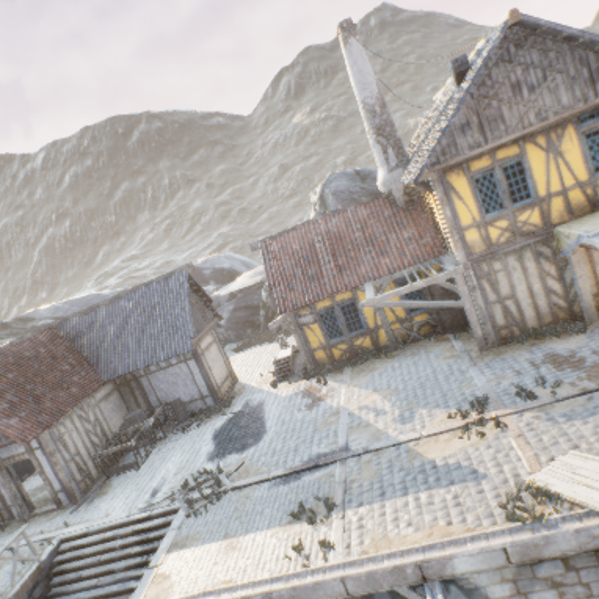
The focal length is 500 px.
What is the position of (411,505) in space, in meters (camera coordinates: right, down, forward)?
(2.29, 4.30, 10.43)

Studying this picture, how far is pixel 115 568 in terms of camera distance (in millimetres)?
13408

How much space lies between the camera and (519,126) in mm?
14933

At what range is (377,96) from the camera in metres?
19.9

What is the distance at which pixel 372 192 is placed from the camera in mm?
28130

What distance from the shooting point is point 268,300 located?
3032 centimetres

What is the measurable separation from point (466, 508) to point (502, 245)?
346 inches

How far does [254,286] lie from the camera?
1351 inches

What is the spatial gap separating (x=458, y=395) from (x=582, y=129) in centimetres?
820

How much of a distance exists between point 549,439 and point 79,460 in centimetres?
1515

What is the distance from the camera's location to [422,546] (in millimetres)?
9098

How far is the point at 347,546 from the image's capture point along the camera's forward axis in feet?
32.4

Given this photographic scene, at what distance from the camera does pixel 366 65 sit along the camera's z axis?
1979 centimetres

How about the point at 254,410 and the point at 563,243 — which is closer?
the point at 563,243

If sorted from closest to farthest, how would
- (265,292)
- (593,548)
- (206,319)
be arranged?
(593,548), (206,319), (265,292)

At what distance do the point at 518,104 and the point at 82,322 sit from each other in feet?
62.1

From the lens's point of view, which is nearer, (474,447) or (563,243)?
(474,447)

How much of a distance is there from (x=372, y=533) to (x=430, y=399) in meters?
5.62

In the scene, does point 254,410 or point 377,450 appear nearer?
point 377,450

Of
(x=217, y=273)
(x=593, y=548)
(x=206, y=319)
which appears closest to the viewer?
(x=593, y=548)

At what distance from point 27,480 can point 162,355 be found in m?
9.07

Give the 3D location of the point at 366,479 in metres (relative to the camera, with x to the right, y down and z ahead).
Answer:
(1.55, 4.32, 11.97)

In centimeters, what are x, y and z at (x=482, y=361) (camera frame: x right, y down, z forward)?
(558, 197, 1600)
